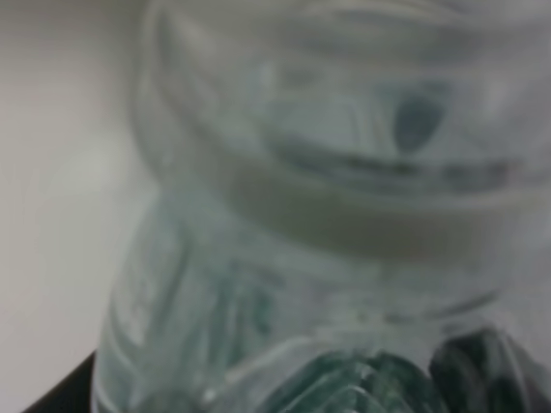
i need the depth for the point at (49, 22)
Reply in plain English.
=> Somewhere near 17.8 centimetres.
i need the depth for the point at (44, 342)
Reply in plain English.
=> Somewhere near 24.8 centimetres.
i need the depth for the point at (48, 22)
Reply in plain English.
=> Somewhere near 17.8 centimetres.
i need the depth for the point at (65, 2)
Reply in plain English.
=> Somewhere near 17.9 centimetres.
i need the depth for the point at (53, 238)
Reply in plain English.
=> Somewhere near 22.2 centimetres.
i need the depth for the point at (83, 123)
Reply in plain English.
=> Somewhere near 20.7 centimetres.
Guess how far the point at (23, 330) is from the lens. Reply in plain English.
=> Estimated at 23.3 centimetres.
